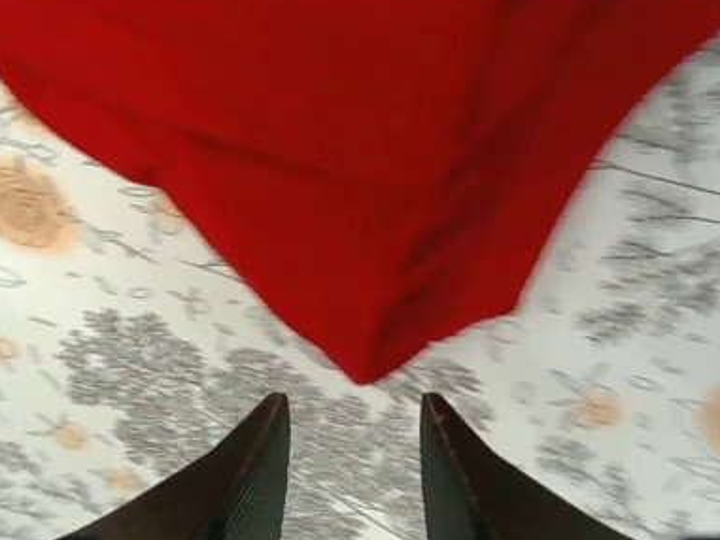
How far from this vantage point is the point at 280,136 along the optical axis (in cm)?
19.7

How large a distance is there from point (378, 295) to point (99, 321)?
0.10m

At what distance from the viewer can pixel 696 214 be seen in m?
0.19

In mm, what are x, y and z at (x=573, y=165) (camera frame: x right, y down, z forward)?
(53, -26, 187)

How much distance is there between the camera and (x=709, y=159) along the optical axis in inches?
7.36

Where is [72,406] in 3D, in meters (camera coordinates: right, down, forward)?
(-0.107, 0.051, 0.274)

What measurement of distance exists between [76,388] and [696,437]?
0.21m

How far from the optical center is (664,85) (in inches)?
7.09

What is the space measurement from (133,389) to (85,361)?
19mm

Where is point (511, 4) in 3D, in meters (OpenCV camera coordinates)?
(0.034, -0.059, 0.168)

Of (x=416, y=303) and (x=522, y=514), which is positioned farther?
(x=416, y=303)

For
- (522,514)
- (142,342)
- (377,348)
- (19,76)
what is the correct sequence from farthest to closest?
(142,342) → (377,348) → (19,76) → (522,514)

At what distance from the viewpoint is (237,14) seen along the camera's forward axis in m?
0.18

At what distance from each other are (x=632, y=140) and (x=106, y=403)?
0.20m

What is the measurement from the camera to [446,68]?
0.18 meters

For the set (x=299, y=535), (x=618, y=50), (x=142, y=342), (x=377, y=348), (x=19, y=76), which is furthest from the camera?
(x=299, y=535)

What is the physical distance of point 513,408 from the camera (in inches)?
9.36

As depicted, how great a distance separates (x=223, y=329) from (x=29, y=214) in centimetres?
7.0

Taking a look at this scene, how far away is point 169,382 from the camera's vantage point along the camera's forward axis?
0.26 metres

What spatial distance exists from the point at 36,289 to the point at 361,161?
0.12 meters

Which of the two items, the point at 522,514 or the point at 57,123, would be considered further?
the point at 57,123

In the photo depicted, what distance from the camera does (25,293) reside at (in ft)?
0.82

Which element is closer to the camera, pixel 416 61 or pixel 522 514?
pixel 522 514
